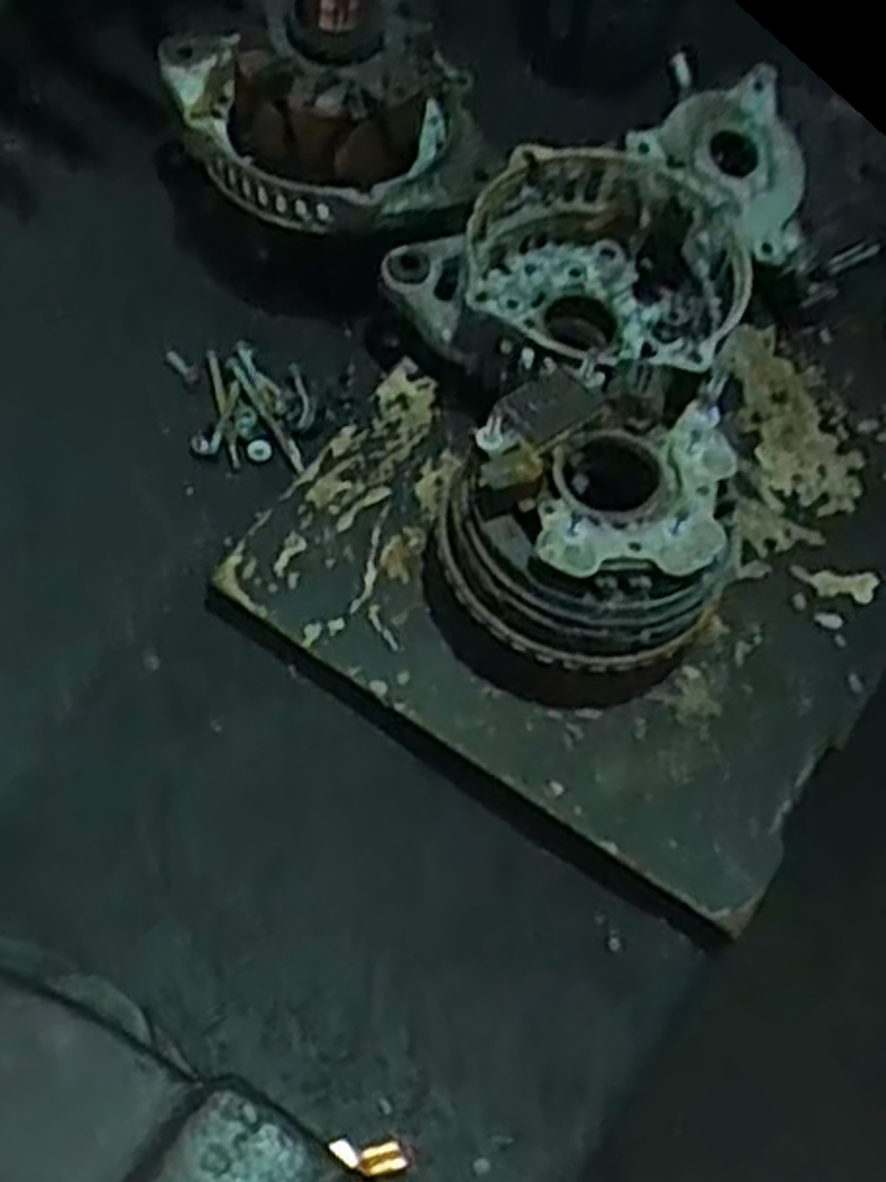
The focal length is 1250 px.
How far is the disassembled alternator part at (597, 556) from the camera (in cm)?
53.1
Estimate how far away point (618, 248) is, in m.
0.582
